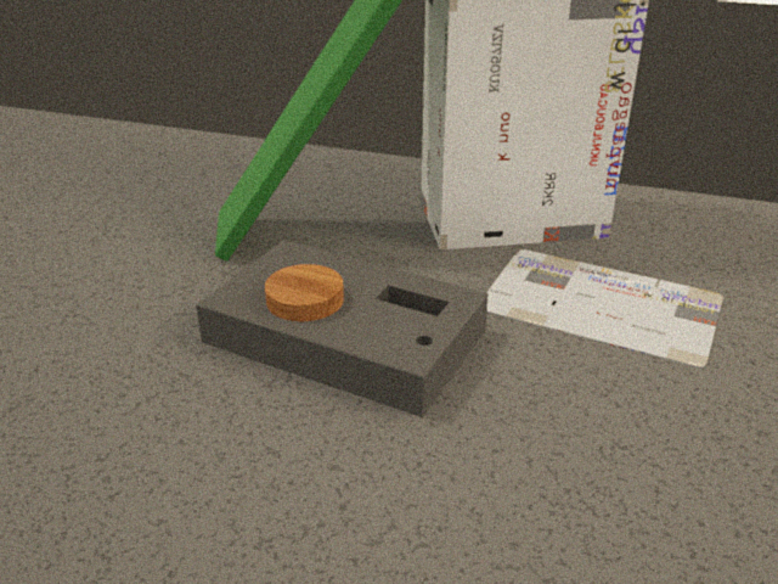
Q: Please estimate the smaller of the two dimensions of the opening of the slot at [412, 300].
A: around 11 mm
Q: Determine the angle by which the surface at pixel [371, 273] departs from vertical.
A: around 90 degrees
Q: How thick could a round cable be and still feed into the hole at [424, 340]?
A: around 6 mm
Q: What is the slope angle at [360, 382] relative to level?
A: around 90 degrees
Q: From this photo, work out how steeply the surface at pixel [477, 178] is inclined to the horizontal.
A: around 90 degrees
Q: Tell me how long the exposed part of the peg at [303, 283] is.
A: around 7 mm
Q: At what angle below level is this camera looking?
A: around 32 degrees
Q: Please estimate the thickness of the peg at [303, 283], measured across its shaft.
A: around 28 mm
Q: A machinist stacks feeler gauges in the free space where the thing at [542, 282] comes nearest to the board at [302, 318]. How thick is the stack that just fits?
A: around 12 mm
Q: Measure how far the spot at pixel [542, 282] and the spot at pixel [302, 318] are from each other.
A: around 108 mm
